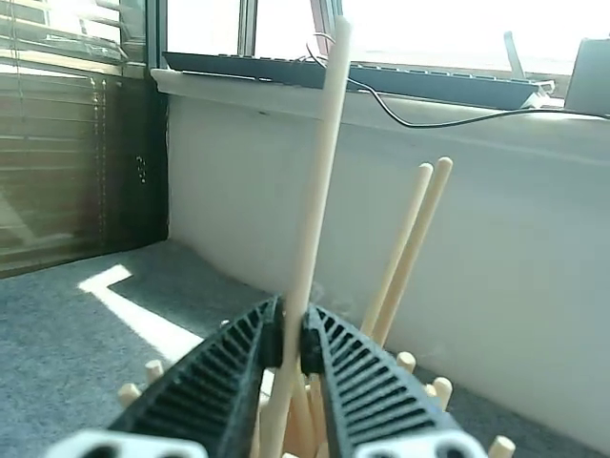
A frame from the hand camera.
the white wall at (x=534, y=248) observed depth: 36.8 cm
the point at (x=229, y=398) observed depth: 8.8 cm
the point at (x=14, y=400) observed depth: 36.3 cm
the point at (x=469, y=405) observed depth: 41.7 cm
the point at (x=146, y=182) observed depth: 68.3 cm
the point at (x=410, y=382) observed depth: 9.1 cm
